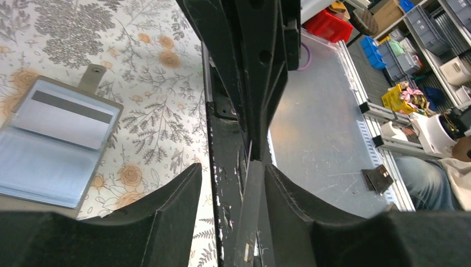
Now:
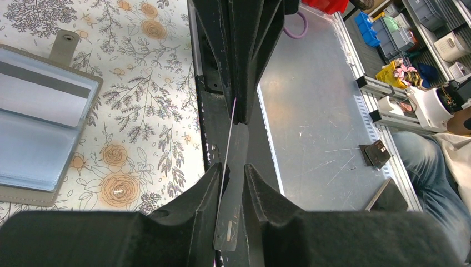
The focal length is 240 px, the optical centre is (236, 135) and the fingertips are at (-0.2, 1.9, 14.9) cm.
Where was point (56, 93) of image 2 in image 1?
[83, 118]
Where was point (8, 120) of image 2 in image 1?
[42, 143]
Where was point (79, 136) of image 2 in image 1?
[100, 157]
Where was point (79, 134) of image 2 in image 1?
[100, 156]
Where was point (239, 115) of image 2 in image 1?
[255, 154]
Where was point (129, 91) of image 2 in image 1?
[146, 116]
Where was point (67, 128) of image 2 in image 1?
[91, 151]
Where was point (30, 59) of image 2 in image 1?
[64, 89]
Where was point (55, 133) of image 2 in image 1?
[80, 155]
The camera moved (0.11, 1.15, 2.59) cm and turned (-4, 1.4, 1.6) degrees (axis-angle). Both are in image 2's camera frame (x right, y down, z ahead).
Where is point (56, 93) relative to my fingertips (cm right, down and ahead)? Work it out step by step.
Same point in image 1: (83, 118)
Lens distortion: small
With the camera's turn undone = (83, 118) rotated by (4, -1.4, -1.6) degrees = (73, 105)
Disparity in x = 73 - 56 = 17 px
Pixels from centre = 73 - 236 = -163 px
Depth = (focal length * move right - pixels from centre * move ahead) / disparity = (240 * 0.11 - (-163) * 2.59) / 17 = (26.4 - (-422.17)) / 17 = 448.57 / 17 = 26.4 cm
Right of the camera ~ -20.2 cm
Down from the camera ~ -4.8 cm
From the fingertips = (right, down, depth) - fingertips = (-20.2, -4.8, 26.4) - (-0.2, 1.9, 14.9) = (-20.0, -6.7, 11.5) cm
Between the fingers? no
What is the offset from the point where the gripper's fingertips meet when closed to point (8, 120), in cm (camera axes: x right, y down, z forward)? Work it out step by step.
Same point in image 1: (42, 143)
Lens distortion: small
With the camera's turn undone = (42, 143) rotated by (4, -1.4, -1.6) degrees = (32, 132)
Disparity in x = 32 - 8 = 24 px
Pixels from centre = 32 - 236 = -204 px
Depth = (focal length * move right - pixels from centre * move ahead) / disparity = (240 * 0.11 - (-204) * 2.59) / 24 = (26.4 - (-528.36)) / 24 = 554.76 / 24 = 23.1 cm
Right of the camera ~ -22.3 cm
Down from the camera ~ -1.5 cm
From the fingertips = (right, down, depth) - fingertips = (-22.3, -1.5, 23.1) - (-0.2, 1.9, 14.9) = (-22.1, -3.4, 8.2) cm
Between the fingers? no
